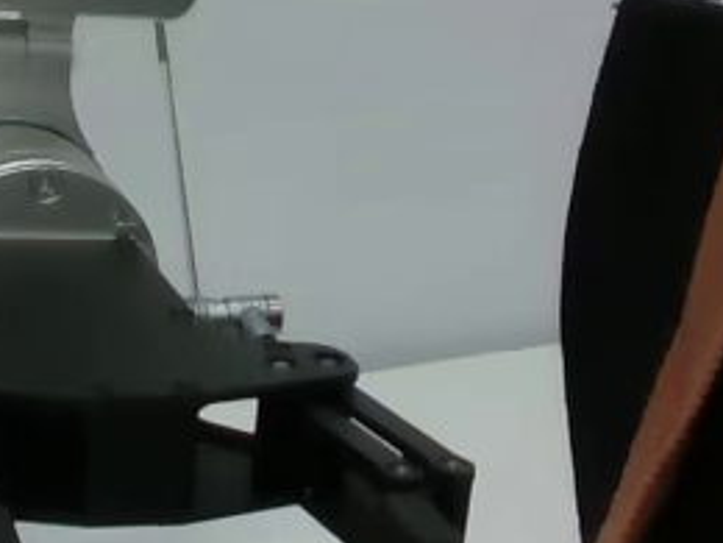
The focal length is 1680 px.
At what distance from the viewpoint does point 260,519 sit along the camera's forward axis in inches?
26.98

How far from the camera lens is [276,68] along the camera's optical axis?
2.738ft

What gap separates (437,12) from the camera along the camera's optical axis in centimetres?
85.0

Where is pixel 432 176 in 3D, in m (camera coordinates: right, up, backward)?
(0.036, 0.048, -0.866)

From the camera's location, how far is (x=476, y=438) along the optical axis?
0.754 meters

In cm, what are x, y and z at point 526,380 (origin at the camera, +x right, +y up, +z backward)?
(7.9, -5.2, -82.8)

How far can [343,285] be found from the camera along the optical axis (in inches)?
34.05

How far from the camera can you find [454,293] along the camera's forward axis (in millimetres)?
880

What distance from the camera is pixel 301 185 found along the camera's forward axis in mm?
849

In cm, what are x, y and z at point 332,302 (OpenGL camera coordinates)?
(-1.5, -1.6, -86.5)

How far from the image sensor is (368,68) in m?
0.846

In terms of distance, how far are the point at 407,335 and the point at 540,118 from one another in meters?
0.130

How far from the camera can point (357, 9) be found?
0.839 meters
